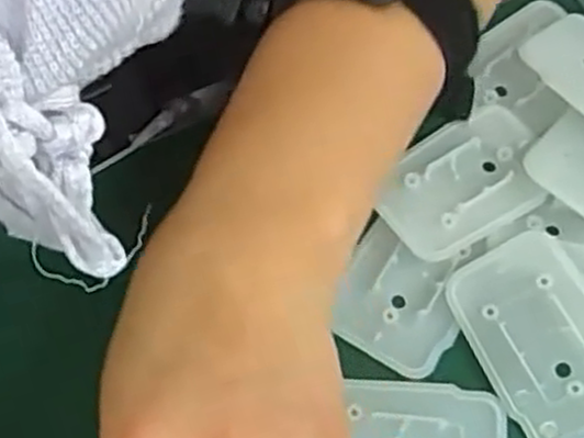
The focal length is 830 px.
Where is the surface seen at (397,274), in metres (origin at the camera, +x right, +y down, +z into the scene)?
(0.037, 0.020, 0.297)

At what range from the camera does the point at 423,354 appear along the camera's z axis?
0.289 metres

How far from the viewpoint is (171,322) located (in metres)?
0.218

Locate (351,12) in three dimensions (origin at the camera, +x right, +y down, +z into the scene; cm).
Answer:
(1.8, -6.2, 25.5)

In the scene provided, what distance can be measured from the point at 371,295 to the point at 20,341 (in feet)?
0.435

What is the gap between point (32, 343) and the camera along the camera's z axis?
30.6cm

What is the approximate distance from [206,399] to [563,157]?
0.565 feet

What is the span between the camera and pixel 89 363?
0.304 meters

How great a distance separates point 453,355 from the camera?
28.9 cm

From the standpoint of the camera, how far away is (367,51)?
0.255 m

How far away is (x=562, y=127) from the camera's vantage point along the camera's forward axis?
1.042 feet

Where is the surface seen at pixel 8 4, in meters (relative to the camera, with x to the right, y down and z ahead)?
(-0.059, -0.044, 0.170)

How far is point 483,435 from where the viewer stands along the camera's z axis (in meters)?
0.279

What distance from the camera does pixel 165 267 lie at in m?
0.229
